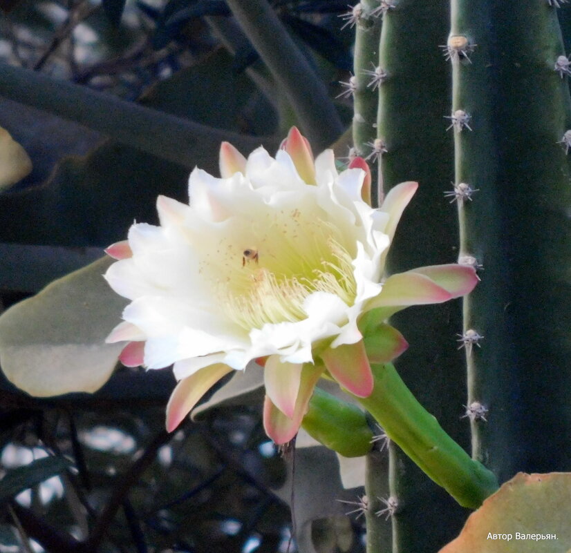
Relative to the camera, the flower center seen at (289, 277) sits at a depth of 577 millimetres.
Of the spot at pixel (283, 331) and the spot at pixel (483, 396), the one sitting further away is the spot at pixel (483, 396).
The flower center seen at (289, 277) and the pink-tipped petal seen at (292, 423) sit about 93 millimetres from each other.
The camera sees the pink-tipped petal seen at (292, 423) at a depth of 508 millimetres.
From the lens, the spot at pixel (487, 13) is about 612 millimetres away.
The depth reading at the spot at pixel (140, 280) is 541 millimetres.
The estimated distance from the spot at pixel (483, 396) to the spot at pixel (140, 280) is 179 millimetres.
